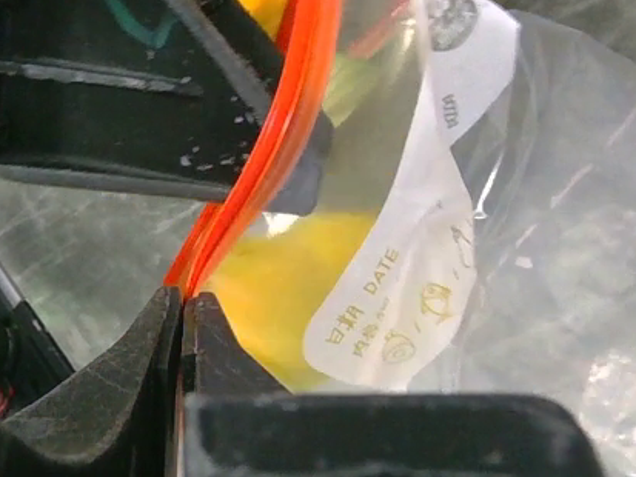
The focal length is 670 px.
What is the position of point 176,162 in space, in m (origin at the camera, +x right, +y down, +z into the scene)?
(-0.032, -0.017, 0.149)

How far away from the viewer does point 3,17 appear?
132 millimetres

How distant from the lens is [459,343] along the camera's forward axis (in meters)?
0.385

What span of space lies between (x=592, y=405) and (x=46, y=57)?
1.042 ft

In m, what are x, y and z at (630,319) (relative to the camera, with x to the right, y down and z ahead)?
(0.153, 0.040, 0.362)

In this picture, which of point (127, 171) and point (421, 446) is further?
point (127, 171)

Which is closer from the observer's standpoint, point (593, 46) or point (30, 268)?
point (593, 46)

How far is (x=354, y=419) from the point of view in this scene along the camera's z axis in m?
0.034

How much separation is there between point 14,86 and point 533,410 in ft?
0.438

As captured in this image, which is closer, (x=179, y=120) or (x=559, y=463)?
(x=559, y=463)

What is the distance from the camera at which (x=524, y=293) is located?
38.2cm

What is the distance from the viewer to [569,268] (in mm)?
378

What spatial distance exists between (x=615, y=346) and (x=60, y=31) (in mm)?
318

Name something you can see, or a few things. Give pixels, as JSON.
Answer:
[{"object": "clear zip-top bag", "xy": [625, 210]}]

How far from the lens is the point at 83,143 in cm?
14.4

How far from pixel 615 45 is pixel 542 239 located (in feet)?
0.387

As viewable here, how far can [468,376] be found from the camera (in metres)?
0.381

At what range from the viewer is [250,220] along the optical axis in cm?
15.1
